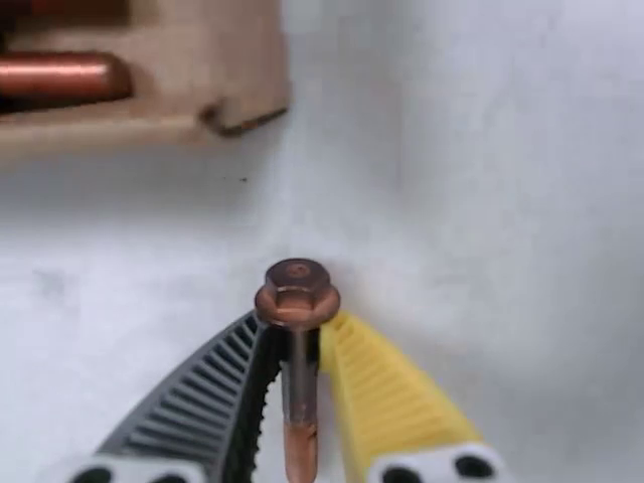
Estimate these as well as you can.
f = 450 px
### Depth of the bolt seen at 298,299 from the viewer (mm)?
Roughly 110 mm.

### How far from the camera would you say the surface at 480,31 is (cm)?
Its depth is about 9.9 cm.

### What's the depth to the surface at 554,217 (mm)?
Depth: 110 mm.

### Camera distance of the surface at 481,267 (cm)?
Roughly 11.7 cm.

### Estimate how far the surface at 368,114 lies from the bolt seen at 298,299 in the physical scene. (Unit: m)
The distance is about 0.047 m.

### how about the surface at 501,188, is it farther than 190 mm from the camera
nope

